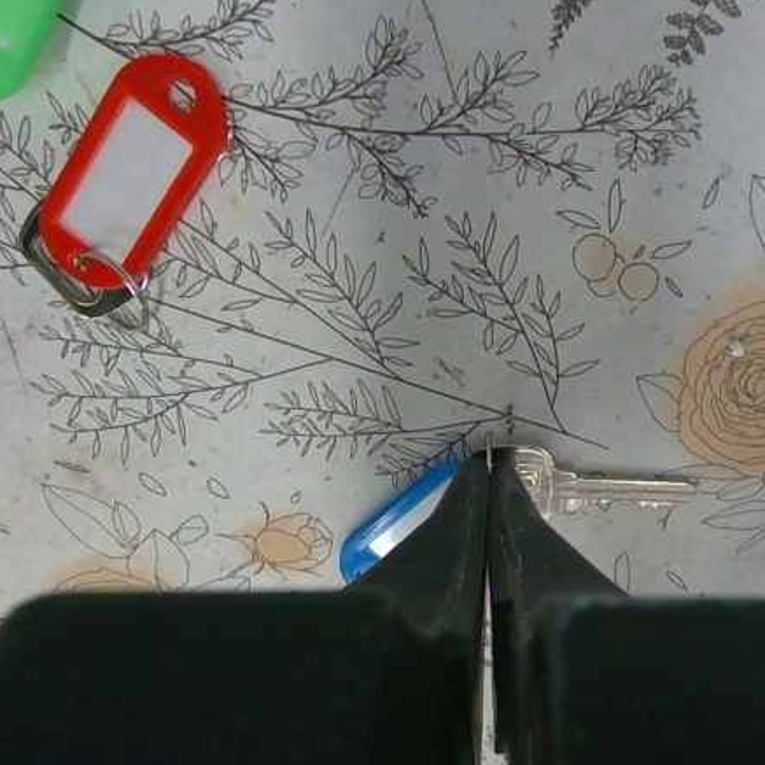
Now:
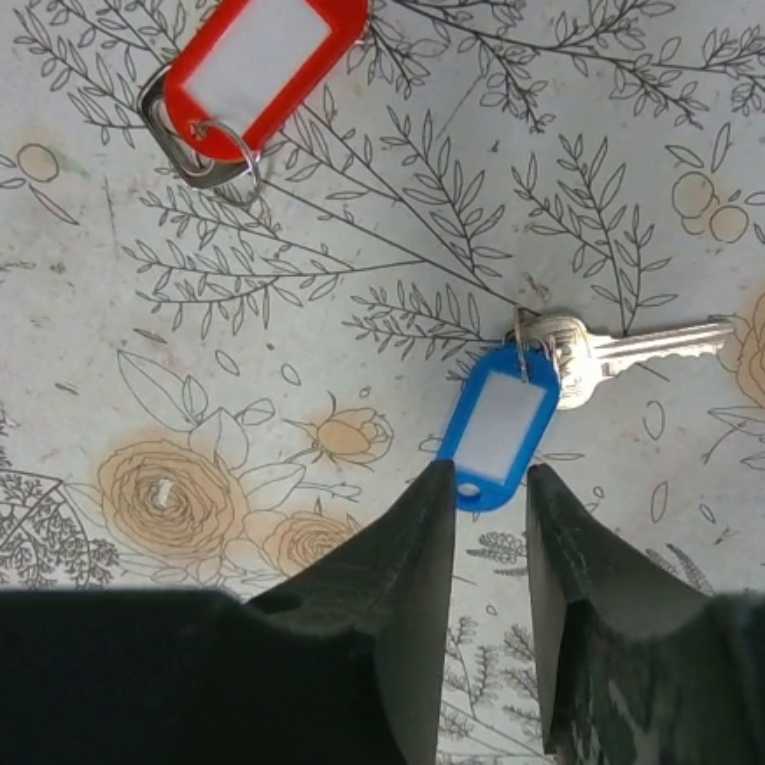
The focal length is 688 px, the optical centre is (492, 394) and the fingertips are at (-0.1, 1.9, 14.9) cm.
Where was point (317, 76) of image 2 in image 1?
[188, 192]
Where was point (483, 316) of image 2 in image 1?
[401, 407]
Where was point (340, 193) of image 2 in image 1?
[234, 303]
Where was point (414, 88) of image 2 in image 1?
[289, 190]
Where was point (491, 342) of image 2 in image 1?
[414, 432]
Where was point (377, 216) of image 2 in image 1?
[275, 321]
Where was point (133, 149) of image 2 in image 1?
[24, 287]
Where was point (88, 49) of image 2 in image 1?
out of view
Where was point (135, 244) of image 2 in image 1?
[42, 378]
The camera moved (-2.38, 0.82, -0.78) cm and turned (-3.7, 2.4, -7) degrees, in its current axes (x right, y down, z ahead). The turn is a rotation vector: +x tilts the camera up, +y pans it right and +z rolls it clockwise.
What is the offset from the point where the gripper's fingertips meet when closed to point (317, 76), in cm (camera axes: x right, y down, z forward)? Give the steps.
Same point in image 1: (188, 192)
Lens distortion: small
Without the rotation = (188, 192) rotated by (3.7, -2.4, 7) degrees = (176, 99)
Parallax in x = 176 − 317 = -141 px
Pixels from centre = 176 − 492 = -316 px
Depth = (focal length × move right − pixels from centre × move ahead) ÷ parallax = (688 × (-2.38) − (-316) × (-0.78)) ÷ (-141) = (-1637.44 − 246.48) ÷ (-141) = -1883.92 ÷ (-141) = 13.4 cm
Right of the camera = (x − centre x) × depth ÷ focal length = (317 − 492) × 13.4 ÷ 688 = -3.4 cm
Down from the camera = (y − centre y) × depth ÷ focal length = (76 − 394) × 13.4 ÷ 688 = -6.2 cm
Offset = (right, down, depth) − fingertips = (-3.4, -6.2, 13.4) − (-0.1, 1.9, 14.9) = (-3.3, -8.1, -1.5) cm
Would the fingertips close on that exact spot? no
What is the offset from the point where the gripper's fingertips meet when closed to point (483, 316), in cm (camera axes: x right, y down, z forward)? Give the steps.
Same point in image 1: (401, 407)
Lens distortion: small
Without the rotation = (401, 407) rotated by (3.7, -2.4, 7) degrees = (373, 350)
Parallax in x = 373 − 483 = -110 px
Pixels from centre = 373 − 492 = -119 px
Depth = (focal length × move right − pixels from centre × move ahead) ÷ parallax = (688 × (-2.38) − (-119) × (-0.78)) ÷ (-110) = (-1637.44 − 92.82) ÷ (-110) = -1730.26 ÷ (-110) = 15.7 cm
Right of the camera = (x − centre x) × depth ÷ focal length = (483 − 492) × 15.7 ÷ 688 = -0.2 cm
Down from the camera = (y − centre y) × depth ÷ focal length = (316 − 394) × 15.7 ÷ 688 = -1.8 cm
Offset = (right, down, depth) − fingertips = (-0.2, -1.8, 15.7) − (-0.1, 1.9, 14.9) = (-0.1, -3.7, 0.8) cm
Would the fingertips close on that exact spot? no
